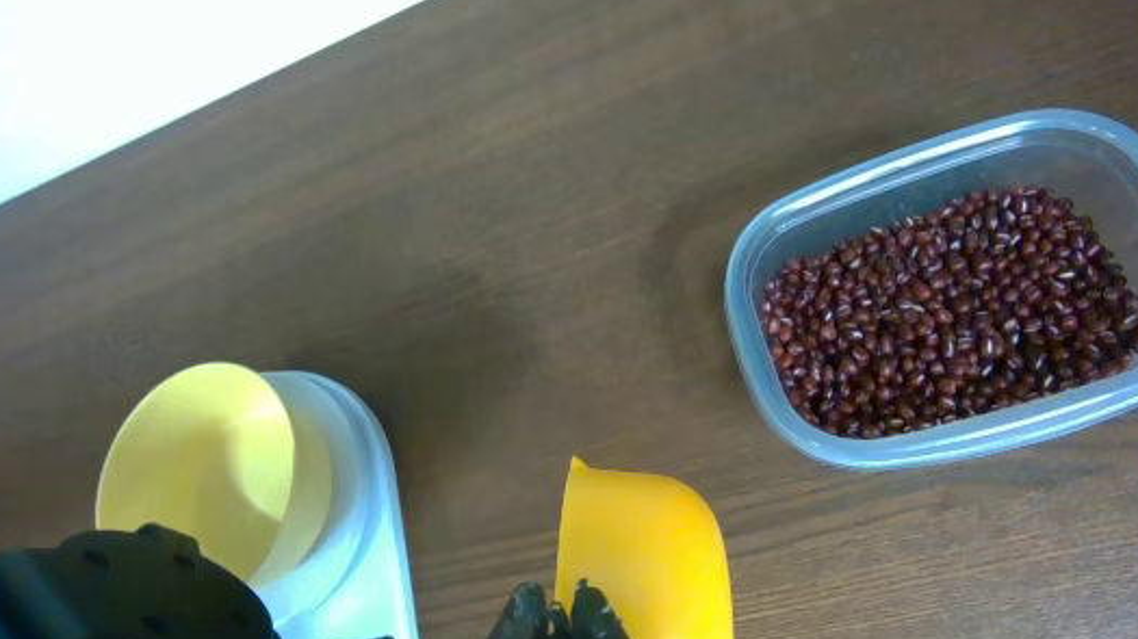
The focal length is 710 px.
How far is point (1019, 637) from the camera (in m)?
0.282
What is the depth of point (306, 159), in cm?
49.5
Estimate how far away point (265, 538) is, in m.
0.363
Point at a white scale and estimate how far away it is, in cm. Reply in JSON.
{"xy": [343, 611], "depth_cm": 35.6}
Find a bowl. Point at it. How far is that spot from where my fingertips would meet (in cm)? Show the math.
Where the fingertips would meet: at (564, 621), depth ≈ 9.5 cm
Bowl: at (1071, 150), depth ≈ 26.9 cm
Forward = object depth − fingertip depth = 26.9 − 9.5 = 17.4 cm
Right of the fingertips ≈ 19.5 cm
Down from the fingertips ≈ -11.7 cm
Total distance = √(forward² + right² + down²) = √(17.4² + 19.5² + (-11.7)²) = 28.6 cm
